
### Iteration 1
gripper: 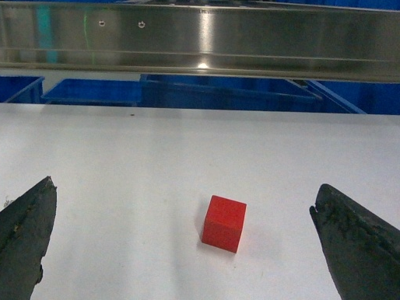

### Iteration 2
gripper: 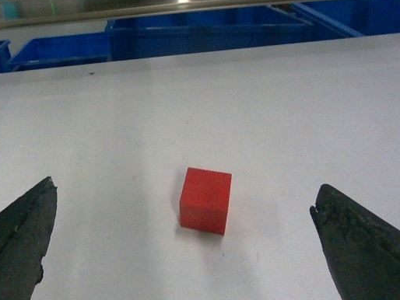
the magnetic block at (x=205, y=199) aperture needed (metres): 0.03
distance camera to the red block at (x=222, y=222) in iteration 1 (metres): 0.29
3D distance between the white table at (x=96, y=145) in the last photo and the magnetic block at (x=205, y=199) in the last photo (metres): 0.15
